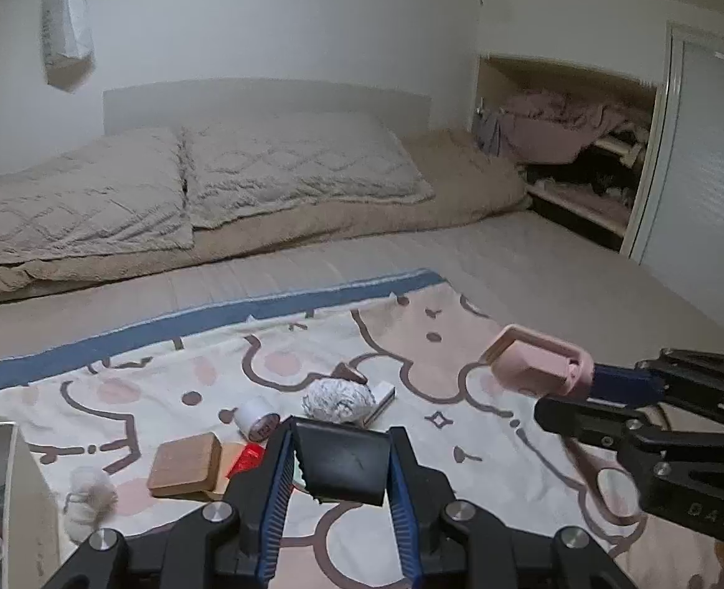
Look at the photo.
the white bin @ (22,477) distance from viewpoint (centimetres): 19.4
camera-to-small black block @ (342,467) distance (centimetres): 9.7
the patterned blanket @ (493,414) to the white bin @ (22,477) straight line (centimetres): 51.4
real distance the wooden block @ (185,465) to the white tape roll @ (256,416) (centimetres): 9.0
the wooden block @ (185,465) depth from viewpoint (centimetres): 31.0
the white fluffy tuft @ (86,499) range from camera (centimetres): 23.8
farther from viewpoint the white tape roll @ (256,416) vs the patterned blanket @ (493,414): patterned blanket
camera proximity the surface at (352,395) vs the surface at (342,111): surface at (352,395)
